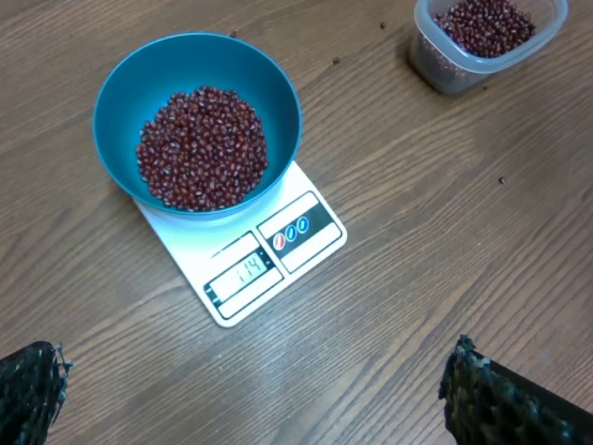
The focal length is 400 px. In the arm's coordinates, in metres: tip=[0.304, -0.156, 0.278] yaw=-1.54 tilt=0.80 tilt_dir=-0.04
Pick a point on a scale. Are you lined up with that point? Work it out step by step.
Scale: pixel (274, 252)
Spot straight below the gripper: (233, 366)
Error right in the picture ≈ 0.035 m
Error up in the picture ≈ 0.101 m
Picture right, in the arm's axes = (cos(yaw), sin(yaw)) = (cos(-1.54), sin(-1.54)) = (0.031, -1.000)
Picture up, in the arm's axes = (-sin(yaw), cos(yaw)) = (1.000, 0.031)
Move = error right × picture right + error up × picture up = 0.035 × (0.031, -1.000) + 0.101 × (1.000, 0.031) = (0.102, -0.032) m
New position = tip + move = (0.304, -0.156) + (0.102, -0.032) = (0.406, -0.188) m
Distance to move = √(0.102² + (-0.032)²) = 0.107 m
Lined up (within 0.02 m)? 0.107 ≥ 0.02, so no
